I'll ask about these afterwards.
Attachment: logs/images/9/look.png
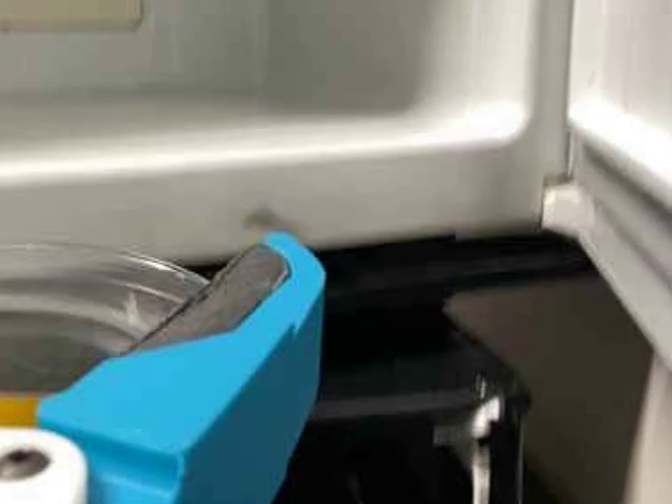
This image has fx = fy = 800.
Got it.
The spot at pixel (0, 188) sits 8.7 inches from the camera.
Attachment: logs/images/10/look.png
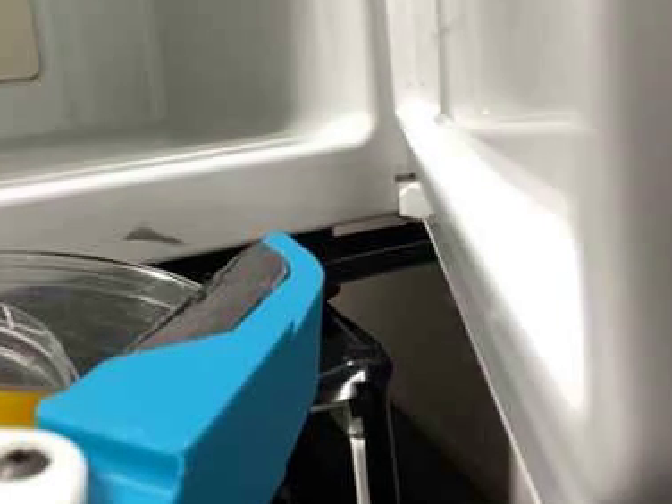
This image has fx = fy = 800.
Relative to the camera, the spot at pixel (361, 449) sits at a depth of 11.6 inches.
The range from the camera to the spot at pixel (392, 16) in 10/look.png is 11.3 inches.
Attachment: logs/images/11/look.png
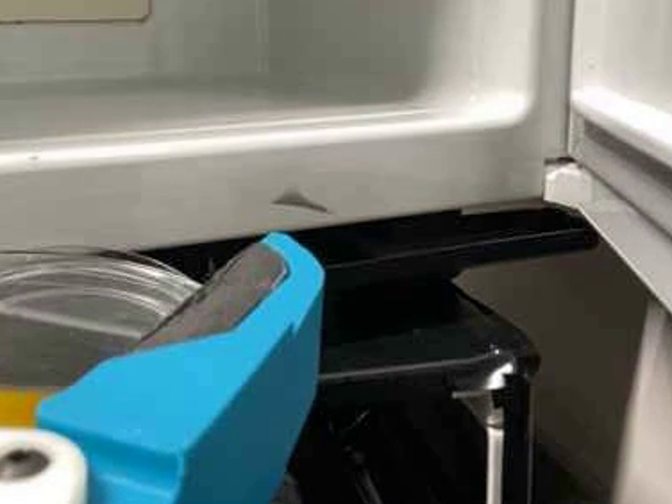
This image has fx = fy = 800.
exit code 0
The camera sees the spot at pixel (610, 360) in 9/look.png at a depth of 14.0 inches.
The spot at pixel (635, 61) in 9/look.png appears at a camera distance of 8.5 inches.
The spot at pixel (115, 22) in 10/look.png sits 20.7 inches from the camera.
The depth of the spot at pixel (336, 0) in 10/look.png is 12.9 inches.
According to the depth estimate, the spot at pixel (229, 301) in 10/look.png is 4.1 inches from the camera.
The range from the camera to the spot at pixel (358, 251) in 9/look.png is 11.3 inches.
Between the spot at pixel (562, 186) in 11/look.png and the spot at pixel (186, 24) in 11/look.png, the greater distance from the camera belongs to the spot at pixel (186, 24) in 11/look.png.
